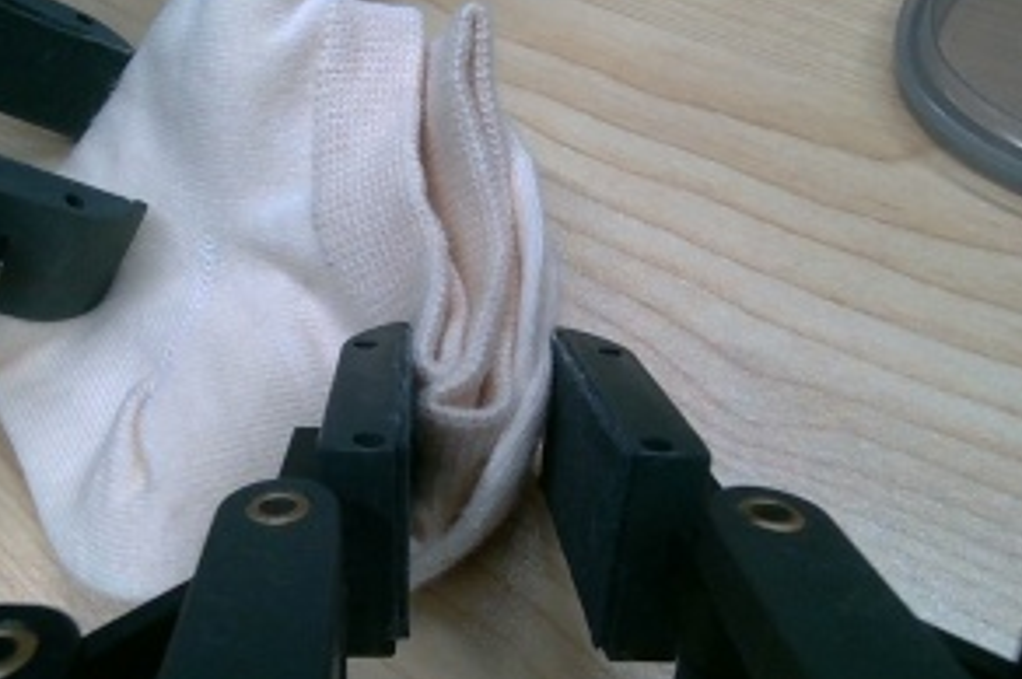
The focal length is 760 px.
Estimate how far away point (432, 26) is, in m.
0.166
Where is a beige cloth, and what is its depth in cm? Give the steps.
Position in the image: (309, 141)
Opposite edges: (60, 557), (492, 84)
Apparent size = √((492 − 60)² + (557 − 84)²) = 641 px
Actual size ≈ 8.2 cm
Depth = focal length × actual size / apparent size = 760 × 8.2 / 641 = 9.7 cm
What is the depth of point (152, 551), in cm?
9.6
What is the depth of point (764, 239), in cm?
13.0
